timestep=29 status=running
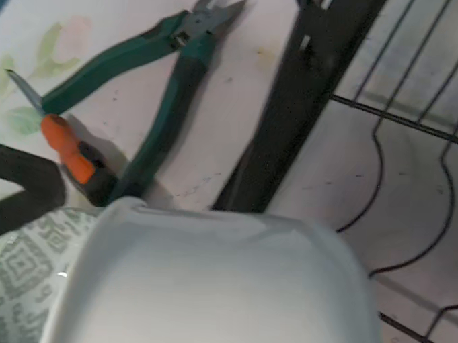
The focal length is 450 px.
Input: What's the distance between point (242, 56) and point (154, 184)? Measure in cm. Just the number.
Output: 10.5
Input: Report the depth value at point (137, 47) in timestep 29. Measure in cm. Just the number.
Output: 36.2
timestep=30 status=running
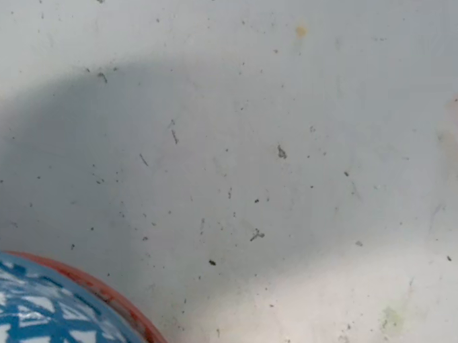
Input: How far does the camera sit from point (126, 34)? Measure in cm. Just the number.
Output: 18.7
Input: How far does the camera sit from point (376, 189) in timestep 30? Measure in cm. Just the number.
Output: 19.3
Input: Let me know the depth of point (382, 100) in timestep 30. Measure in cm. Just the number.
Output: 20.0
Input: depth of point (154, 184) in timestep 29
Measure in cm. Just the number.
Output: 33.1
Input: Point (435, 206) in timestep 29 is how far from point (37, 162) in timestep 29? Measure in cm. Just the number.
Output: 20.2
